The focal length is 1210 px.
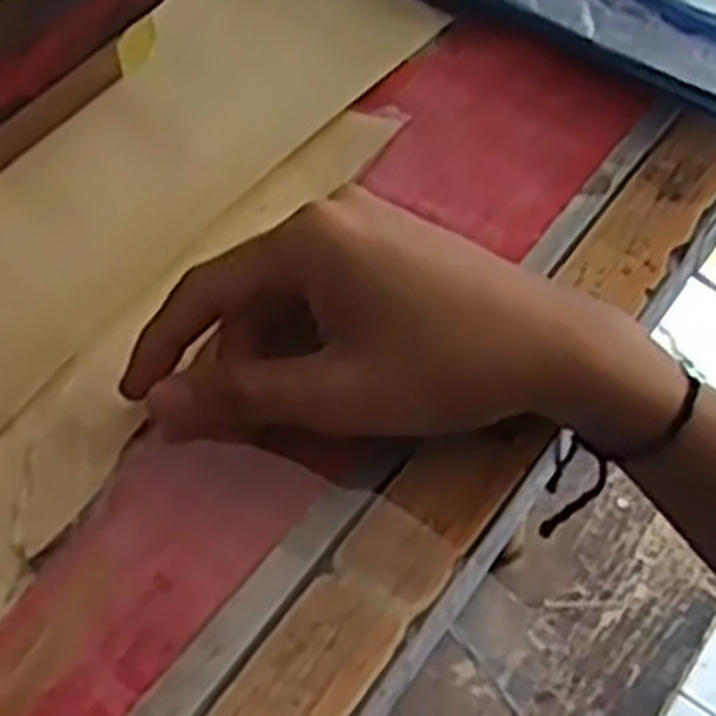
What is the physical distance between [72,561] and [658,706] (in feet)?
3.100

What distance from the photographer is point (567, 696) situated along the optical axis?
1211mm

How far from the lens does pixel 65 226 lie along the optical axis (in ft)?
1.497

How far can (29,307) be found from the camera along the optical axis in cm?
43.2

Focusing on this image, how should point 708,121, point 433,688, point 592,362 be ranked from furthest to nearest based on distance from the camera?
point 433,688 → point 708,121 → point 592,362

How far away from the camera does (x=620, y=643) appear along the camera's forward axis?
1217 millimetres

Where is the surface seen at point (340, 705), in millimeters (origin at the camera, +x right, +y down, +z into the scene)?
(-4, 95, 349)

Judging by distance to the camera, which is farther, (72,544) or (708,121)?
(708,121)

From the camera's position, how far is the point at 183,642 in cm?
36.1

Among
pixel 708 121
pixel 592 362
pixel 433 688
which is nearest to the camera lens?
pixel 592 362

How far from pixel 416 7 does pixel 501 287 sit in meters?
0.204

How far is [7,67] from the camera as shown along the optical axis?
0.436 metres

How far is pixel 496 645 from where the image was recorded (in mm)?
1246

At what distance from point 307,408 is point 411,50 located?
0.645 ft

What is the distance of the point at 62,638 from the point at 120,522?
0.036 m

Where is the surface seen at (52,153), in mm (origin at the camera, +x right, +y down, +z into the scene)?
(-120, -81, 478)

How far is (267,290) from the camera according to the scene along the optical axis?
0.372 m

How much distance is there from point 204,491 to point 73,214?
0.445ft

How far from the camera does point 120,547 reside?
0.371 meters

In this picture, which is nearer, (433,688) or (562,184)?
(562,184)

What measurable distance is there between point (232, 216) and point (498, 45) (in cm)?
14.0

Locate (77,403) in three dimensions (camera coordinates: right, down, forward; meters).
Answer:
(-0.090, 0.014, 0.403)
